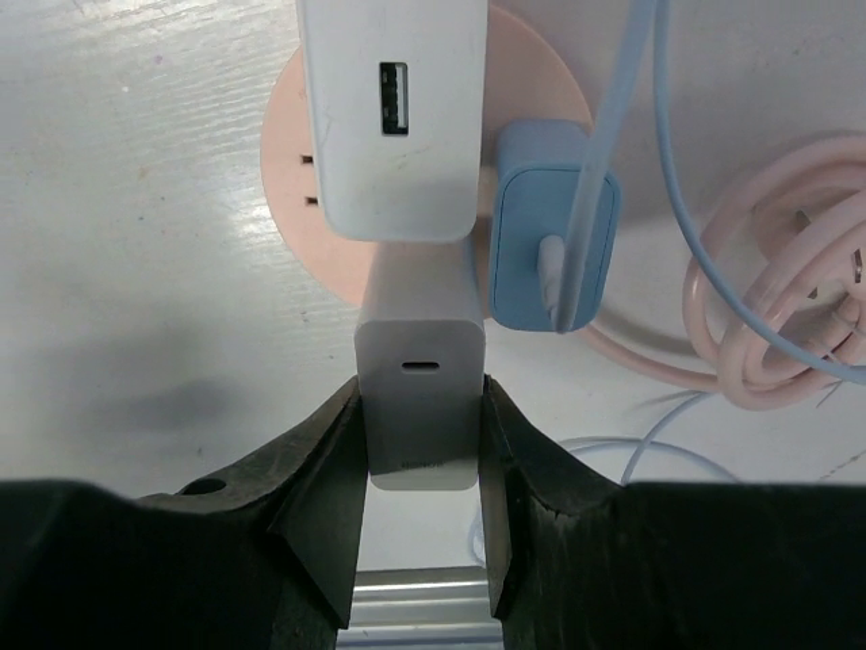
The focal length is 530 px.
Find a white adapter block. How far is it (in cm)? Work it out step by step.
Position in the image: (393, 67)
Edge pixels: (311, 121), (481, 121)
Size in the image = 481 - 311 = 170 px
Actual size ≈ 3.2 cm
Depth = focal length * actual size / size in the image = 530 * 3.2 / 170 = 10.0 cm
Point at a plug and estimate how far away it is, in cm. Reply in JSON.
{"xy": [539, 152], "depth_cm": 13.1}
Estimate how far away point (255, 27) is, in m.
0.16
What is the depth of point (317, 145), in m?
0.10
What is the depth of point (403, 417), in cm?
12.7
